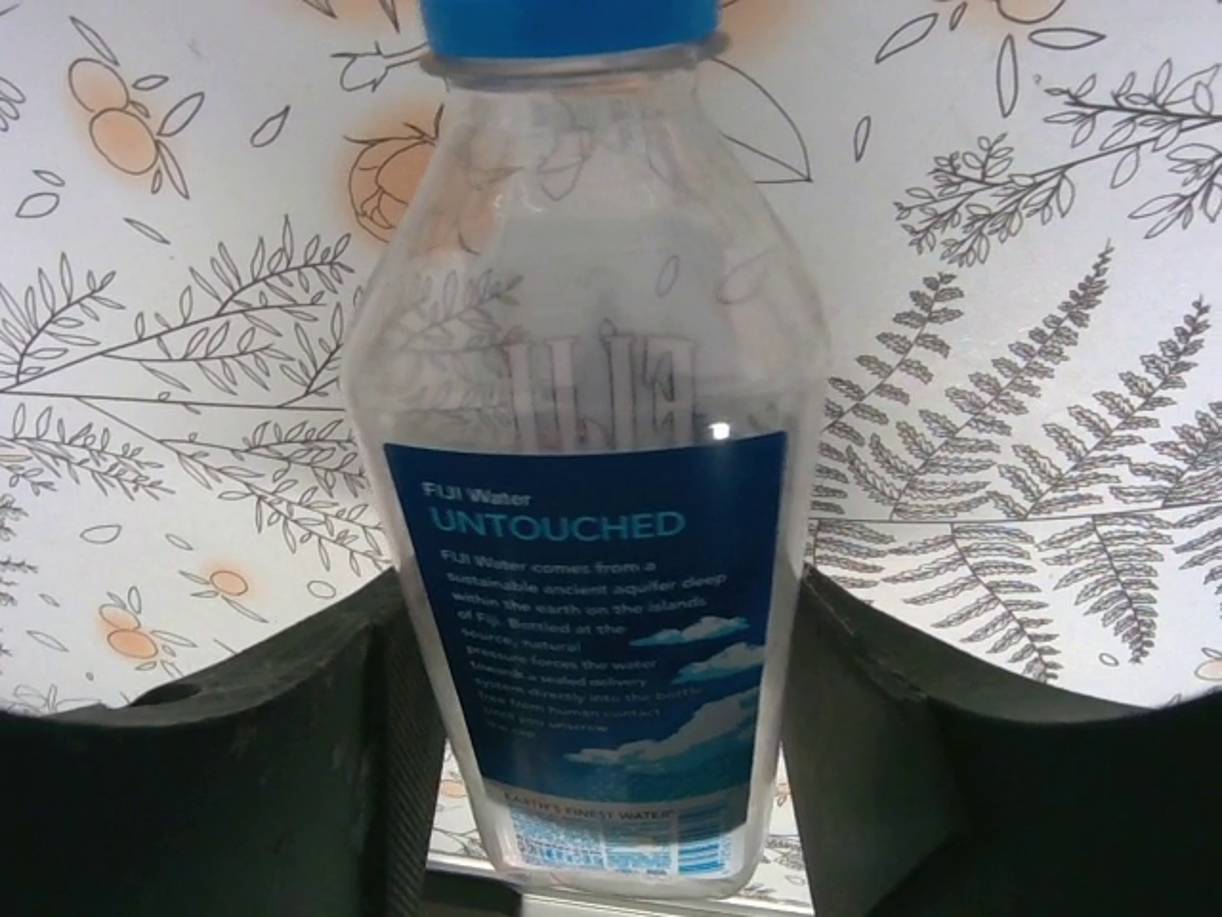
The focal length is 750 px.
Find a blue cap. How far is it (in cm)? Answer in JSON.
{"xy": [493, 29], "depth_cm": 6.5}
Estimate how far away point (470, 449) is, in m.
0.07
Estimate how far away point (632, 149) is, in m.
0.07
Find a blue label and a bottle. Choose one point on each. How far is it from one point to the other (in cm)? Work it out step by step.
Blue label: pixel (600, 583), depth: about 8.1 cm
Bottle: pixel (587, 352), depth: about 7.1 cm
Gap across the image: about 2.4 cm
Depth gap = 8.1 - 7.1 = 1.0 cm
Distance = sqrt(gap across the image^2 + depth gap^2) = sqrt(2.4^2 + 1.0^2) = 2.6 cm
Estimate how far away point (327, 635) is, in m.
0.10
